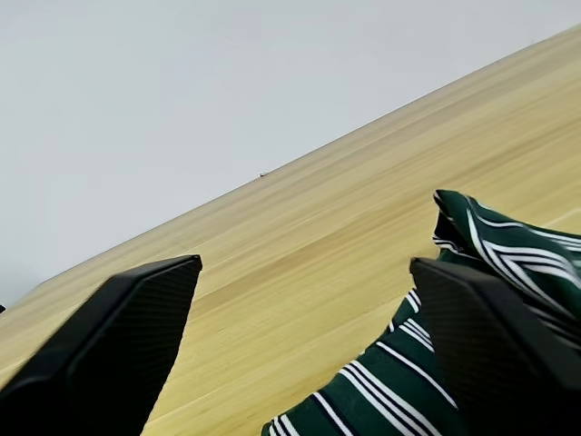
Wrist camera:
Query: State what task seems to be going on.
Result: The gripper seems to be handling a piece of cloth on a wooden surface, perhaps to pick it up or fold it.
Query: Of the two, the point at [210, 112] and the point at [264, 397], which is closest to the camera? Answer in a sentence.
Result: The point at [264, 397] is closer.
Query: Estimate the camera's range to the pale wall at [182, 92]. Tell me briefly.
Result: Close to 59.9 cm.
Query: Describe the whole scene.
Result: Two black gripper fingers reach in from the bottom of the view over a light wood-grain surface. A crumpled dark green fabric with white stripes lies at the lower right, partly hidden by the right finger. A plain pale wall fills the background, and the view is tilted.
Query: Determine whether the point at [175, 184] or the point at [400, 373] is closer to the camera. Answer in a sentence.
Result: The point at [400, 373] is the nearer one.
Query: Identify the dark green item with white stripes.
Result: It is a piece of striped fabric, possibly a garment or a cloth.
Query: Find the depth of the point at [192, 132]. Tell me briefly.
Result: Looks like 63.8 cm.
